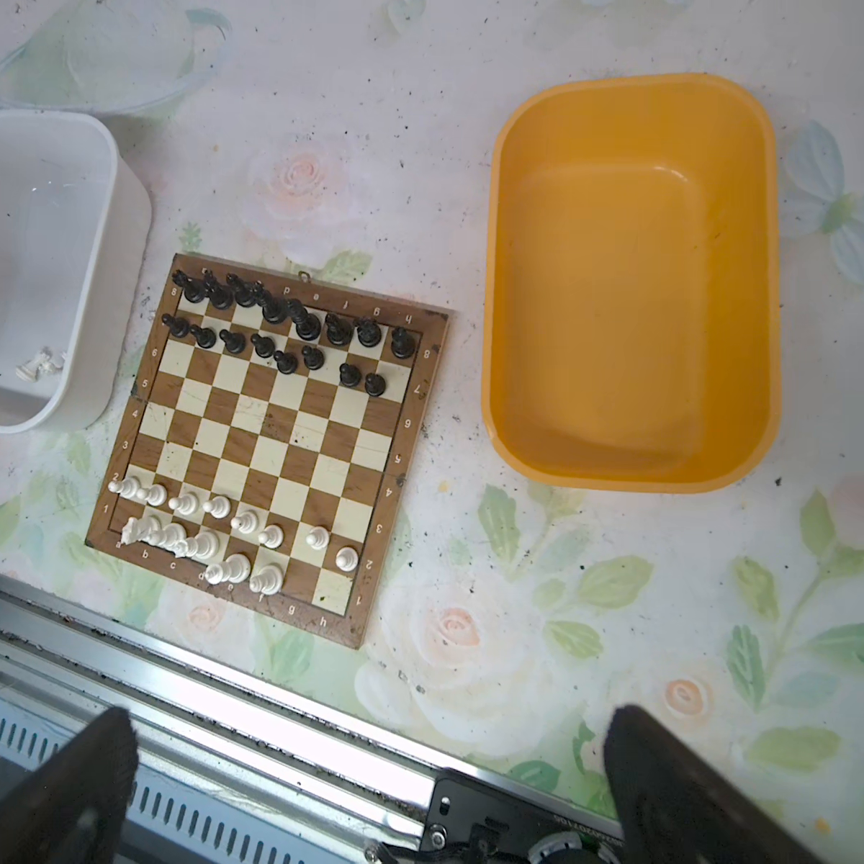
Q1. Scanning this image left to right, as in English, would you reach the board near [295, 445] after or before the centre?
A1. Before

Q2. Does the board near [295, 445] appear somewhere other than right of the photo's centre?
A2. Yes

